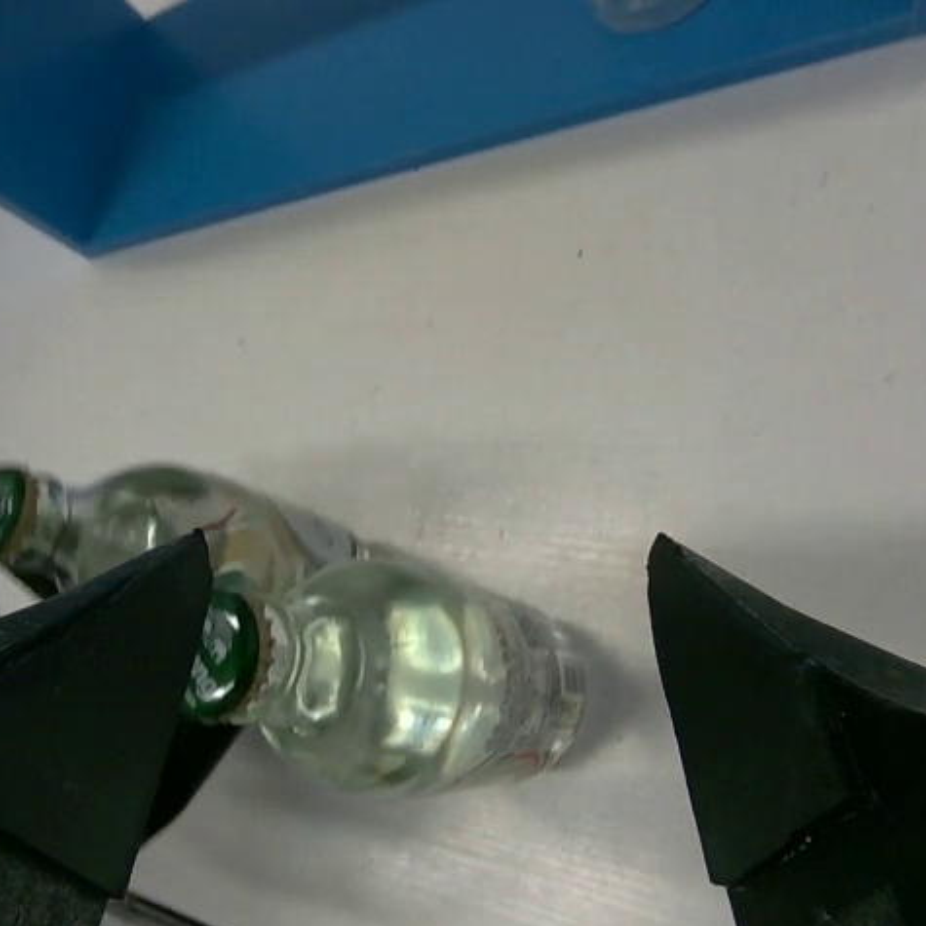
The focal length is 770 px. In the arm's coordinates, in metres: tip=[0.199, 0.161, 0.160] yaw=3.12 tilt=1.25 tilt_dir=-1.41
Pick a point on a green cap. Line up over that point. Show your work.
Green cap: pixel (227, 663)
Spot straight below the gripper: (646, 636)
Offset right in the image ≈ -0.050 m
Offset up in the image ≈ -0.019 m
Image right, in the arm's axes = (cos(yaw), sin(yaw)) = (cos(3.12), sin(3.12)) = (-1.000, 0.022)
Image up, in the arm's axes = (-sin(yaw), cos(yaw)) = (-0.022, -1.000)
Move = offset right * image right + offset up * image up = -0.050 * (-1.000, 0.022) + (-0.019) * (-0.022, -1.000) = (0.050, 0.018) m
Target = tip + move = (0.199, 0.161) + (0.050, 0.018) = (0.249, 0.179) m
Distance to move = sqrt(0.050^2 + 0.018^2) = 0.053 m
Lined up before moving (within 0.02 m)? 0.053 >= 0.02, so no
